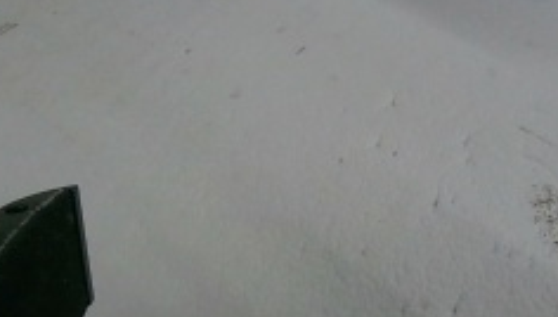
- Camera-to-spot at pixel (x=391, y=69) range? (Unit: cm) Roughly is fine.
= 19
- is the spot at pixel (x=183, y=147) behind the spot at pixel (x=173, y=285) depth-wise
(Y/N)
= Y
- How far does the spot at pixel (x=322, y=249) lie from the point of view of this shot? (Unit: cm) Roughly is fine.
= 15
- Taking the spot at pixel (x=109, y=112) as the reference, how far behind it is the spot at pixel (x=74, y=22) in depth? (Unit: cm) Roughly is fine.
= 3
